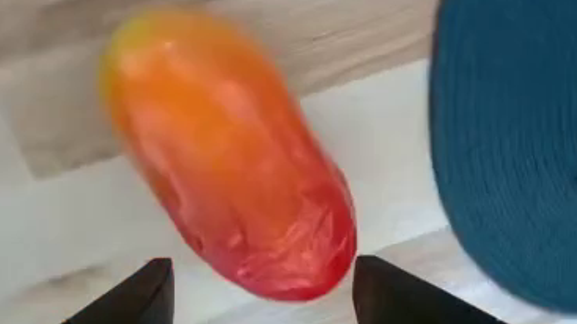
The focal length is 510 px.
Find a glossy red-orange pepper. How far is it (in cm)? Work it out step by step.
Location: (235, 164)
Edge pixels: (142, 14), (317, 296)
Size in the image = √((317 − 142)² + (296 − 14)²) = 332 px
True size ≈ 10.1 cm
Depth = focal length × true size / size in the image = 510 × 10.1 / 332 = 15.5 cm
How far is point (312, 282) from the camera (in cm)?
16.1
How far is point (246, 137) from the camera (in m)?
0.140
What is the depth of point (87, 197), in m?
0.200
